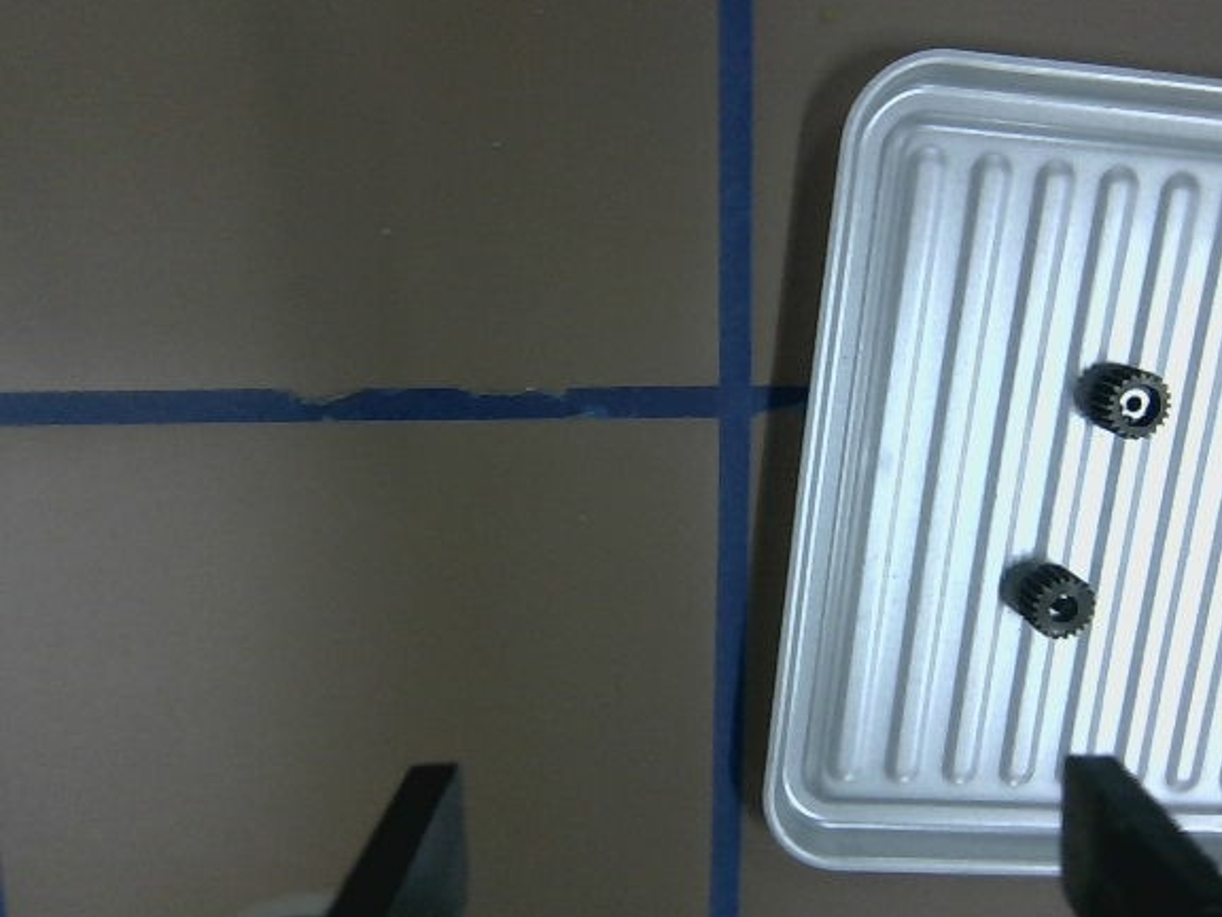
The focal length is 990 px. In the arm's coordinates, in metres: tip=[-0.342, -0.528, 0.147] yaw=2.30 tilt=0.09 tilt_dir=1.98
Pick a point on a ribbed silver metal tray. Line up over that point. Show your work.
Ribbed silver metal tray: pixel (1049, 219)
Going straight down, the gripper lands at: (681, 539)
Error right in the picture ~ 0.116 m
Error up in the picture ~ 0.099 m
Picture right, in the arm's axes = (cos(yaw), sin(yaw)) = (cos(2.30), sin(2.30)) = (-0.666, 0.746)
Picture up, in the arm's axes = (-sin(yaw), cos(yaw)) = (-0.746, -0.666)
Move = error right * picture right + error up * picture up = 0.116 * (-0.666, 0.746) + 0.099 * (-0.746, -0.666) = (-0.151, 0.021) m
Target = tip + move = (-0.342, -0.528) + (-0.151, 0.021) = (-0.493, -0.507) m
Distance to move = sqrt((-0.151)**2 + 0.021**2) = 0.152 m
Lined up already (within 0.02 m)? 0.152 >= 0.02, so no
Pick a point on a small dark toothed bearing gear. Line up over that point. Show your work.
Small dark toothed bearing gear: pixel (1125, 400)
Going straight down, the gripper lands at: (681, 539)
Error right in the picture ~ 0.141 m
Error up in the picture ~ 0.042 m
Picture right, in the arm's axes = (cos(yaw), sin(yaw)) = (cos(2.30), sin(2.30)) = (-0.666, 0.746)
Picture up, in the arm's axes = (-sin(yaw), cos(yaw)) = (-0.746, -0.666)
Move = error right * picture right + error up * picture up = 0.141 * (-0.666, 0.746) + 0.042 * (-0.746, -0.666) = (-0.125, 0.077) m
Target = tip + move = (-0.342, -0.528) + (-0.125, 0.077) = (-0.467, -0.451) m
Distance to move = sqrt((-0.125)**2 + 0.077**2) = 0.147 m
Lined up already (within 0.02 m)? 0.147 >= 0.02, so no
